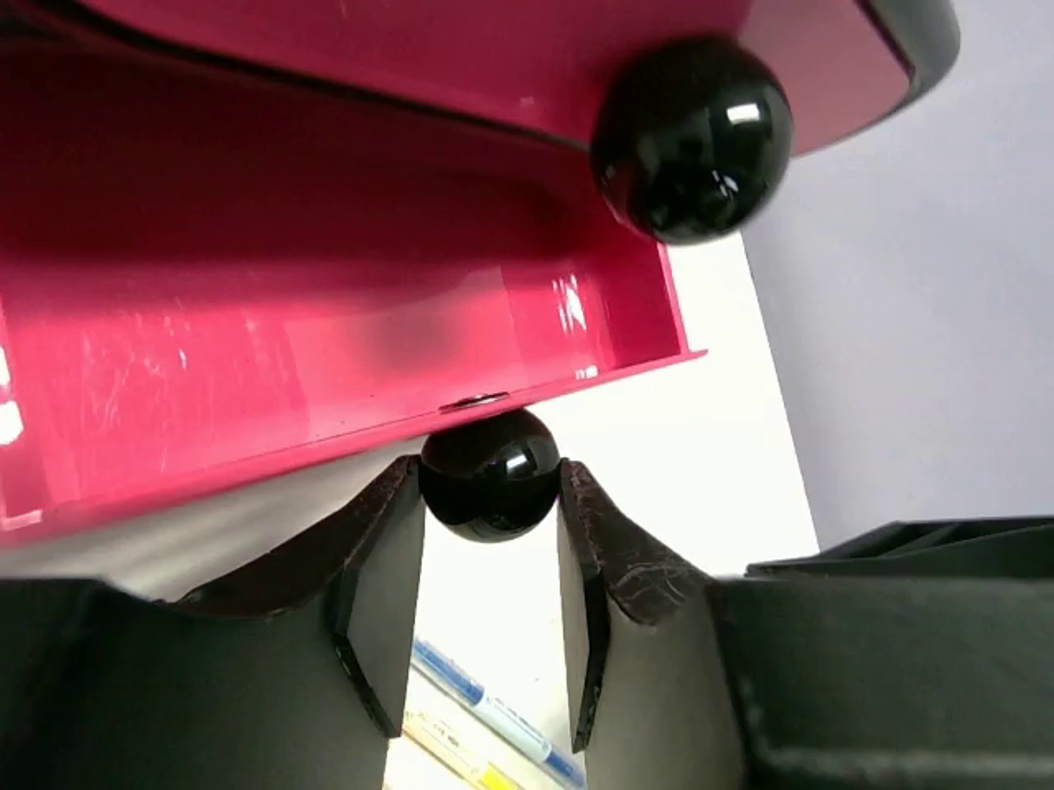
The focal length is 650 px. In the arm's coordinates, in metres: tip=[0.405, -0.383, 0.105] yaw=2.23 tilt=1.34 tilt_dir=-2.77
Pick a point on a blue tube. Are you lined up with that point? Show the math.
Blue tube: pixel (433, 665)
Where the gripper would land if lowered straight down: (286, 509)
Error right in the picture ≈ 0.065 m
Error up in the picture ≈ -0.049 m
Picture right, in the arm's axes = (cos(yaw), sin(yaw)) = (cos(2.23), sin(2.23)) = (-0.612, 0.790)
Picture up, in the arm's axes = (-sin(yaw), cos(yaw)) = (-0.790, -0.612)
Move = error right * picture right + error up * picture up = 0.065 * (-0.612, 0.790) + (-0.049) * (-0.790, -0.612) = (-0.001, 0.081) m
New position = tip + move = (0.405, -0.383) + (-0.001, 0.081) = (0.404, -0.302) m
Distance to move = sqrt((-0.001)^2 + 0.081^2) = 0.081 m
Lined up (within 0.02 m)? 0.081 >= 0.02, so no
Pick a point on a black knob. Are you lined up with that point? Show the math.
Black knob: pixel (694, 135)
Where the gripper would land if lowered straight down: (286, 509)
Error right in the picture ≈ -0.029 m (measured parallel to the ground, though from here the point appears right of the landing spot)
Error up in the picture ≈ 0.040 m
Picture right, in the arm's axes = (cos(yaw), sin(yaw)) = (cos(2.23), sin(2.23)) = (-0.612, 0.790)
Picture up, in the arm's axes = (-sin(yaw), cos(yaw)) = (-0.790, -0.612)
Move = error right * picture right + error up * picture up = -0.029 * (-0.612, 0.790) + 0.040 * (-0.790, -0.612) = (-0.014, -0.047) m
New position = tip + move = (0.405, -0.383) + (-0.014, -0.047) = (0.391, -0.430) m
Distance to move = sqrt((-0.014)^2 + (-0.047)^2) = 0.049 m
Lined up (within 0.02 m)? 0.049 >= 0.02, so no
